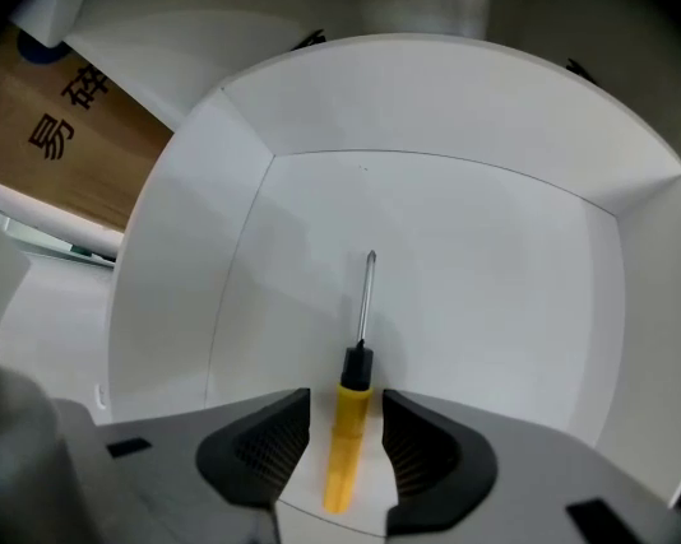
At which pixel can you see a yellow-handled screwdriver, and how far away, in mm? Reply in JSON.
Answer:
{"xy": [355, 373], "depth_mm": 99}

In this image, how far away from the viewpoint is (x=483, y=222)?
99 mm

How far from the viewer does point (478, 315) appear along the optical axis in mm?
89

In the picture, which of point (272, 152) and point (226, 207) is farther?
point (272, 152)

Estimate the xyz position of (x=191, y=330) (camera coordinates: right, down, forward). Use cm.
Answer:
(-10.4, 3.8, 11.2)

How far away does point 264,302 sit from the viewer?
123mm

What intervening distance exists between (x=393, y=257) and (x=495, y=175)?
0.307 feet

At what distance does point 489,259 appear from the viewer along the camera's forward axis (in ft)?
0.31

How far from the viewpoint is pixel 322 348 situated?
10.7cm

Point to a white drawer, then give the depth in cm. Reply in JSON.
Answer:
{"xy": [482, 272], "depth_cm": 9.4}

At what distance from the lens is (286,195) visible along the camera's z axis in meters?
0.14

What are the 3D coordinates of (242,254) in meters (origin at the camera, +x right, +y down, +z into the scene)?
(-0.073, -0.014, 0.137)

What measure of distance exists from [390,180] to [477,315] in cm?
9.8

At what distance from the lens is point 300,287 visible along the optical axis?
119 mm

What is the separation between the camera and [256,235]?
5.40 inches

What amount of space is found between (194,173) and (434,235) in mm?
150

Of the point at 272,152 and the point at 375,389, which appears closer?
the point at 375,389

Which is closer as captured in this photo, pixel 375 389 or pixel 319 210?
pixel 375 389

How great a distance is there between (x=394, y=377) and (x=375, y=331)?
2.8 cm
